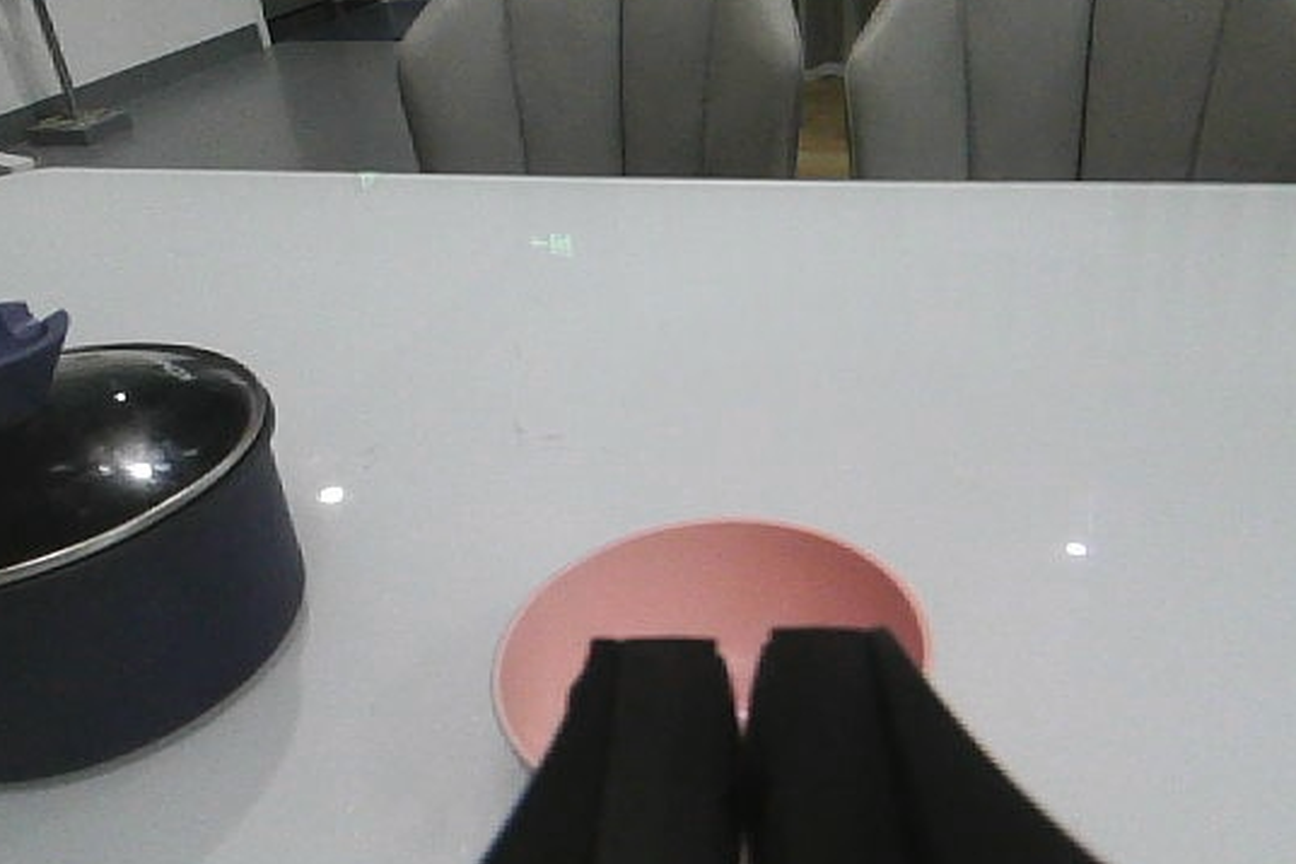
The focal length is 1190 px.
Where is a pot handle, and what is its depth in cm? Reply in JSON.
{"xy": [6, 348], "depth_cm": 42.7}
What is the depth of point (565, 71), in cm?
139.3
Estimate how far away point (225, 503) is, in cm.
42.2
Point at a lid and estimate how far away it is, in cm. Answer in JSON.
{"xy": [138, 425], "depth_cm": 46.2}
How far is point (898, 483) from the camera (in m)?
0.549
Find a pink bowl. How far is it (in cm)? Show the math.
Position in the image: (730, 582)
Opposite edges: (495, 669), (898, 581)
Size in pixels = √((898 − 495)² + (669 − 581)²) = 412 px
Physical size ≈ 13.6 cm
Distance = focal length × physical size ÷ size in pixels = 1190 × 13.6 ÷ 412 = 39.3 cm
